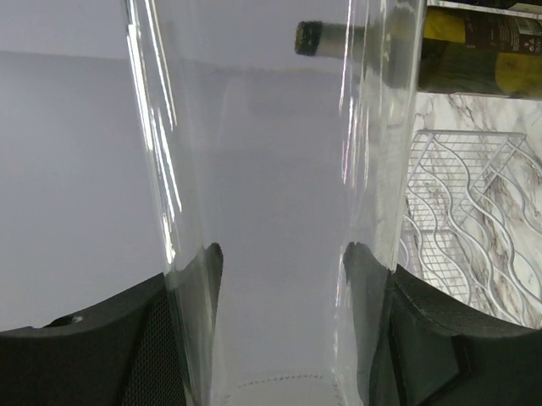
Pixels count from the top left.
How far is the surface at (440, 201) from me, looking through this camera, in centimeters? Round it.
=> Maybe 60 centimeters.
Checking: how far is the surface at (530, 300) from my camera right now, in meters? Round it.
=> It's about 0.41 meters away.
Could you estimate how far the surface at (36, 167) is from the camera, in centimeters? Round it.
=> The surface at (36, 167) sits about 72 centimeters away.
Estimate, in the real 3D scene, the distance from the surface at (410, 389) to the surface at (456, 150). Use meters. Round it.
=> Roughly 0.56 meters in a straight line.
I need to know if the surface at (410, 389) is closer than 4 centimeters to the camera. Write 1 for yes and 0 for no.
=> 0
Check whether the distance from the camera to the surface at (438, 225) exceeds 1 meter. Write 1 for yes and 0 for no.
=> 0
